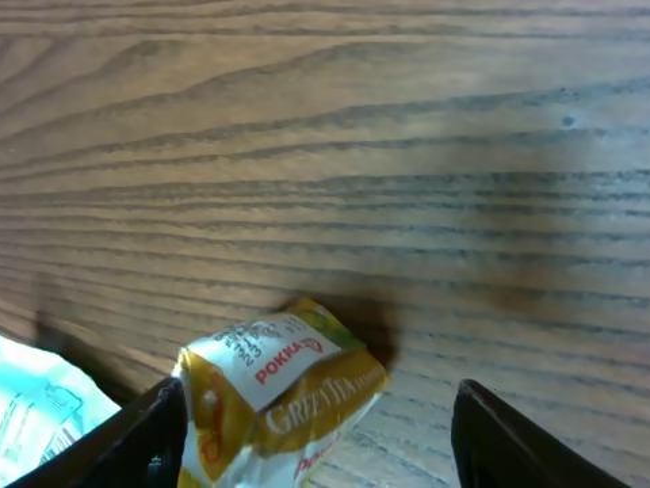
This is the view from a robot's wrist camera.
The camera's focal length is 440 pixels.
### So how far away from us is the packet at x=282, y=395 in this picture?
0.097 m

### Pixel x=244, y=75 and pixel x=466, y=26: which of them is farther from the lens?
Pixel x=244, y=75

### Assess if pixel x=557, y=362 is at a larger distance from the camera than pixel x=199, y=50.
No

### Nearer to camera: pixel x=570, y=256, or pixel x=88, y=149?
Pixel x=570, y=256

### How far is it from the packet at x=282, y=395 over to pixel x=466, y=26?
0.107 m

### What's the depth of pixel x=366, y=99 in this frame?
0.132 m

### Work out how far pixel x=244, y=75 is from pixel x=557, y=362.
0.129 m

